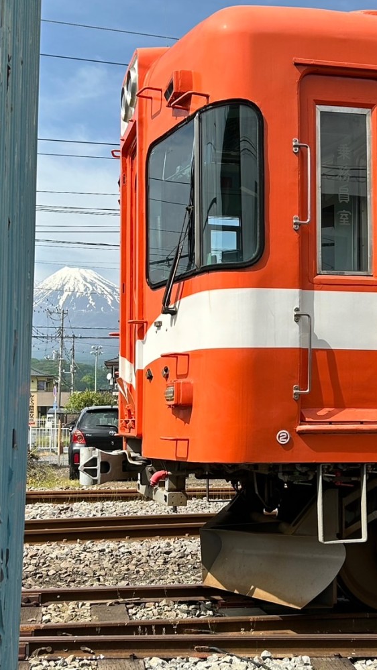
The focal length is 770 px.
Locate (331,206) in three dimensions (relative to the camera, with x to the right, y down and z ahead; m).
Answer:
(0.91, -0.82, 4.92)

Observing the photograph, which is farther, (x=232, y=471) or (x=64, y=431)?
(x=64, y=431)

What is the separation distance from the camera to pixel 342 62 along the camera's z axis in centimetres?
489

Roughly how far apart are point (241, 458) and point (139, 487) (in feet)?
7.13

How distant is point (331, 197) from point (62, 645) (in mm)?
3260

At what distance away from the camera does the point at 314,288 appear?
476 centimetres

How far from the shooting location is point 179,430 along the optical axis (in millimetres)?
5007

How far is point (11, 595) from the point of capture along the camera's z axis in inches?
78.9

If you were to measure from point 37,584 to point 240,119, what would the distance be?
428 cm

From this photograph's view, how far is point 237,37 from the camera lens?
4820 mm

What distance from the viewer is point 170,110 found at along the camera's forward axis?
5569 mm

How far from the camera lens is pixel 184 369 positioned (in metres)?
5.00

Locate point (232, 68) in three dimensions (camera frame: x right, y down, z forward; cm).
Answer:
(27, -165, 481)

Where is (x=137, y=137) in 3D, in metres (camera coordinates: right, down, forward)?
(-0.42, -1.60, 6.30)

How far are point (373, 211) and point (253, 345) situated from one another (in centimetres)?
119

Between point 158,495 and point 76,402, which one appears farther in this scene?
point 76,402

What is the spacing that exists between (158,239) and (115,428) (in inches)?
404

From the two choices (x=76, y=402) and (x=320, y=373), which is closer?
(x=320, y=373)

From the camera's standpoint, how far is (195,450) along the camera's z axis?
4762 millimetres

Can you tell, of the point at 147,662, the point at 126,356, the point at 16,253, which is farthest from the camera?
the point at 126,356

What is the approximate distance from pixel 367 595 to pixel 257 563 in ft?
2.87

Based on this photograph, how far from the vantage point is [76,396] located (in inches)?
2210

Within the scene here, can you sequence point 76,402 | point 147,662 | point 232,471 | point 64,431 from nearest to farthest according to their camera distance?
point 147,662, point 232,471, point 64,431, point 76,402
